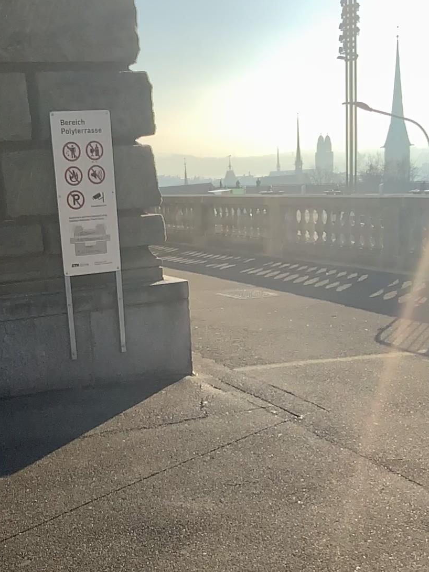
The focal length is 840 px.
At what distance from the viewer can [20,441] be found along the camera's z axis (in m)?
4.79

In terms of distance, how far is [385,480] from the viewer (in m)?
4.12

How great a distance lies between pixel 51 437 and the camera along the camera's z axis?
4.88 meters

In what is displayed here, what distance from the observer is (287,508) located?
3831 millimetres

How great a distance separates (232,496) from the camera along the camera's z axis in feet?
13.0

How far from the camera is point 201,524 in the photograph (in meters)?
3.67

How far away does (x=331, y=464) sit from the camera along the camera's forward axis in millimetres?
4363
